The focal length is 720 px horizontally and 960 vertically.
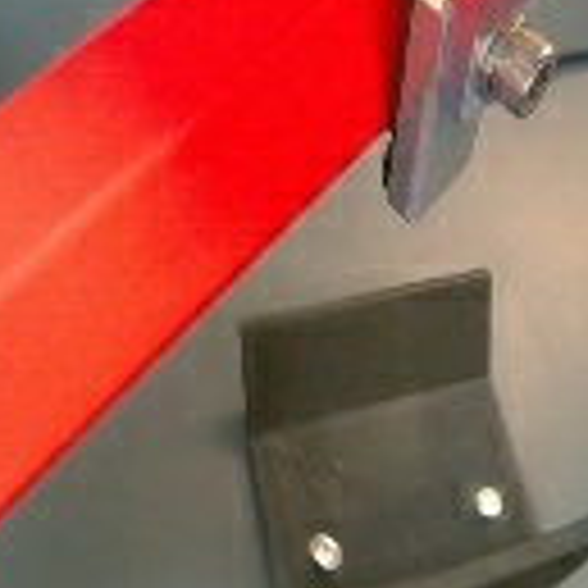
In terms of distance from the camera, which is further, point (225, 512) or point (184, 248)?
point (225, 512)

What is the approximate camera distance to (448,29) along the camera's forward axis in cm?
11.2

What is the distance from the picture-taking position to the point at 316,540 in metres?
0.305

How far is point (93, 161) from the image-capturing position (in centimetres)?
10.1

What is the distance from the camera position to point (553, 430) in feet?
1.141

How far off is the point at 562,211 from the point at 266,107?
329mm

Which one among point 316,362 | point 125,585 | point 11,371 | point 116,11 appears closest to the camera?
point 11,371

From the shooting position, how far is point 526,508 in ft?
1.064

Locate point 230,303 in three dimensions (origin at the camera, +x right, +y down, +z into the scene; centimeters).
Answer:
(-3.1, 0.3, 35.5)

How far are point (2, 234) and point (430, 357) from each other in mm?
263

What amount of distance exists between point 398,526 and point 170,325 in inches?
8.69

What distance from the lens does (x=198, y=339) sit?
0.344m

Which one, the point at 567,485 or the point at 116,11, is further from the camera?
the point at 116,11

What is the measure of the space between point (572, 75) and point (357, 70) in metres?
0.370

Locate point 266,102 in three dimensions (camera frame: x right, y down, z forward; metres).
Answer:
(-0.004, -0.023, 0.112)

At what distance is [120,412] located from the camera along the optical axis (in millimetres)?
336

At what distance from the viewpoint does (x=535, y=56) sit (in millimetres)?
117

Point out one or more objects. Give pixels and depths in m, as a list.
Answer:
- dark notched fixture (412, 494): 0.320 m
- bright red hexagonal bar (88, 262): 0.100 m
